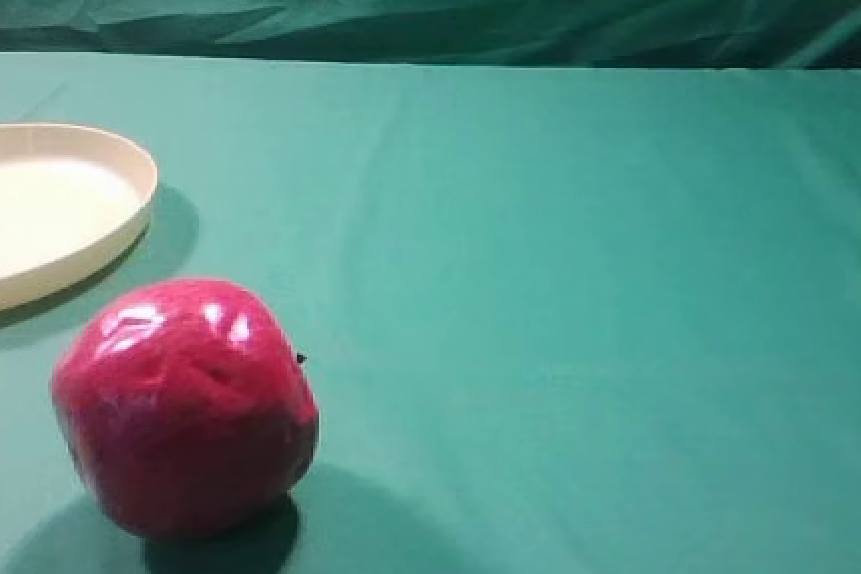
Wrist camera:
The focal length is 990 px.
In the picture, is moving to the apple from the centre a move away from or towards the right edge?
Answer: Away from.
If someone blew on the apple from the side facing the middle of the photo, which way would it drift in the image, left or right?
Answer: Left.
